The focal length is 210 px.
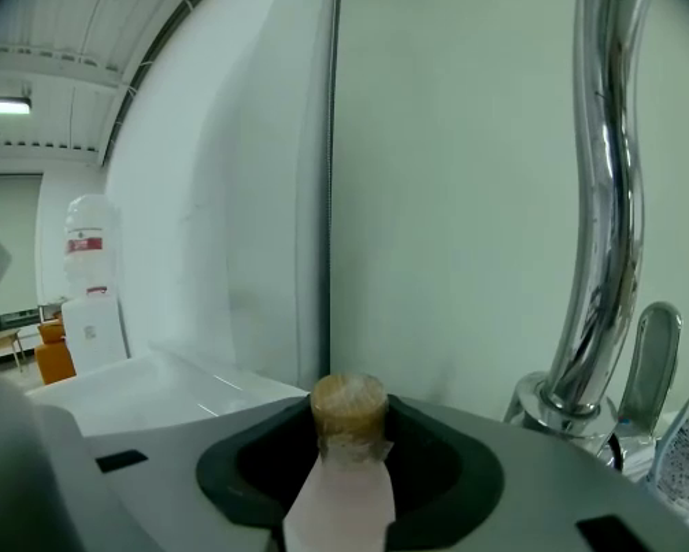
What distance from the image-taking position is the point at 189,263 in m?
0.246

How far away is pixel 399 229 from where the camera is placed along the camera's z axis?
11.36 inches

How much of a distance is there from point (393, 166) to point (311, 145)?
140 millimetres

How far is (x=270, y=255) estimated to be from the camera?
25.6 cm

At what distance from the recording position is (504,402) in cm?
21.9

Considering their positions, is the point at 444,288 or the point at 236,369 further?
the point at 444,288

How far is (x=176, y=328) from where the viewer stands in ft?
0.947

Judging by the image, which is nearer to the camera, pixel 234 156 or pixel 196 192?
pixel 234 156

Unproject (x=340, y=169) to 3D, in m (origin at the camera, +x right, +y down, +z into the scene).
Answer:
(-0.007, -0.178, 0.327)

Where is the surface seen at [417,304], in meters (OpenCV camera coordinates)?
(0.102, 0.040, 0.279)

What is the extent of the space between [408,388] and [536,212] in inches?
12.12

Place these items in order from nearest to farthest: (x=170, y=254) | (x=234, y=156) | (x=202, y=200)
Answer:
1. (x=234, y=156)
2. (x=202, y=200)
3. (x=170, y=254)

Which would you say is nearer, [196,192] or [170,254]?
[196,192]

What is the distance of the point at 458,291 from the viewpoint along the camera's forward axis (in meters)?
0.255

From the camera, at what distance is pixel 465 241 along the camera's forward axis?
0.250 m

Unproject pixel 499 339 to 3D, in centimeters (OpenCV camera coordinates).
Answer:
(20.7, 8.1, 22.9)

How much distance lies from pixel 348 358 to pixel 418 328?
126 mm

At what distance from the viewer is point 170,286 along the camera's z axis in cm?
28.9

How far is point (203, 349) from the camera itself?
24.2 centimetres

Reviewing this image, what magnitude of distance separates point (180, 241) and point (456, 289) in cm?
39.9

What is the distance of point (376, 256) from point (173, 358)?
36.1 centimetres

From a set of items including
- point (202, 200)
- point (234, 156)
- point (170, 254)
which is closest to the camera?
point (234, 156)

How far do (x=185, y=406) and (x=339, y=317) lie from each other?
0.253m
